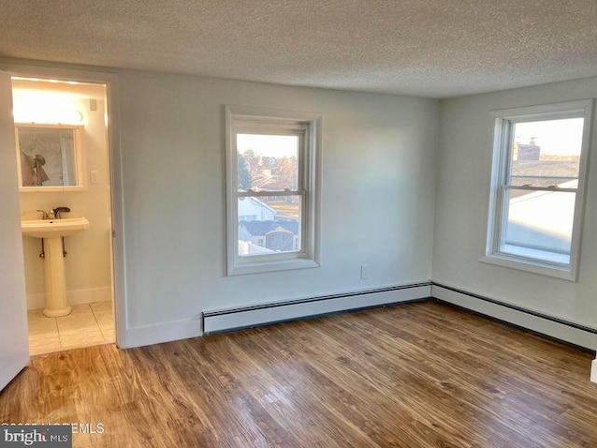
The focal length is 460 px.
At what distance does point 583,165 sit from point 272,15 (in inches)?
107

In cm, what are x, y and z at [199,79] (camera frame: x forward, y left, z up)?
(351, 76, 111)

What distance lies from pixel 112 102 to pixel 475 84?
282cm

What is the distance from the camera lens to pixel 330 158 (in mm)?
4137

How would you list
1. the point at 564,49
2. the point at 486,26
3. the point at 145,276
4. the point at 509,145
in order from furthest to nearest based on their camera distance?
the point at 509,145
the point at 145,276
the point at 564,49
the point at 486,26

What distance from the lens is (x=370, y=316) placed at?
4.30 metres

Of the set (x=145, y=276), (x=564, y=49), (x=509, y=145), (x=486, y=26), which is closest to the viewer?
(x=486, y=26)

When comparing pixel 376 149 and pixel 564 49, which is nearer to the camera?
pixel 564 49

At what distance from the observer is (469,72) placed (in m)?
3.24

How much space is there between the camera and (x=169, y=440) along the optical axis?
2332 millimetres

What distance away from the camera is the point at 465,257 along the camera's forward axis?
448 cm

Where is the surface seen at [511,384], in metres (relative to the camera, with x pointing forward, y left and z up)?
(2.97, -1.38, -1.04)

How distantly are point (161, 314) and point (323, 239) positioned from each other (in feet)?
5.08

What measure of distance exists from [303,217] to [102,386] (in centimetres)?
214

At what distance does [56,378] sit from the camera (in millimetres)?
2986

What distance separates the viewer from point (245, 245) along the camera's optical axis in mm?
4004

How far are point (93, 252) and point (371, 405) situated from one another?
3271 millimetres

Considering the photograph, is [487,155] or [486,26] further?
[487,155]

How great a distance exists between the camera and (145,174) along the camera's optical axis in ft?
11.2

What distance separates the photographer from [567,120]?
12.0ft

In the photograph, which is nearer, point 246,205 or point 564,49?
point 564,49

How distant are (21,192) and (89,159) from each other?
663 mm

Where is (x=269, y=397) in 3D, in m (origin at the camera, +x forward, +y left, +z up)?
(2.77, 0.18, -1.05)
